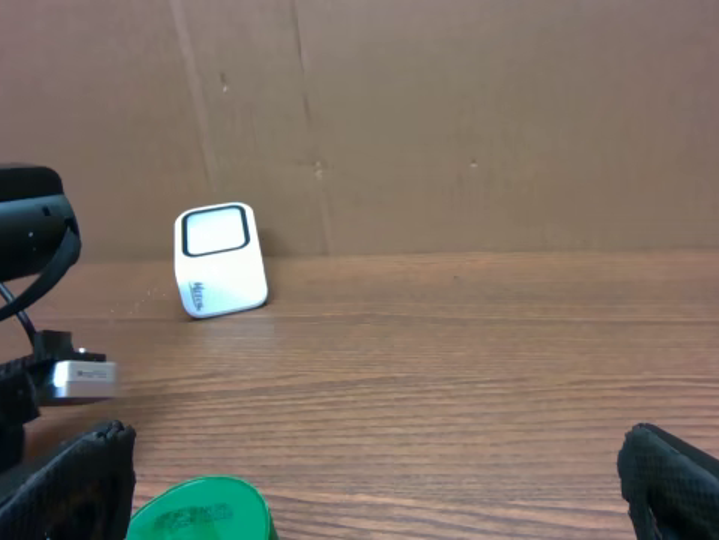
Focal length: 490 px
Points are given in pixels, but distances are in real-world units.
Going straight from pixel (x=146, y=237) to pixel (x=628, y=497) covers 72.4 centimetres.
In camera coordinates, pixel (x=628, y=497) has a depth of 9.0 centimetres.
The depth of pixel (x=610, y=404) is 35.2 centimetres.
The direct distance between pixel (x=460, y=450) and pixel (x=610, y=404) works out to 12.3 centimetres.
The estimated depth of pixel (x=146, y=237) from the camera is 71.4 centimetres.
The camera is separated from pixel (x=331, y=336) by 47.8 centimetres.
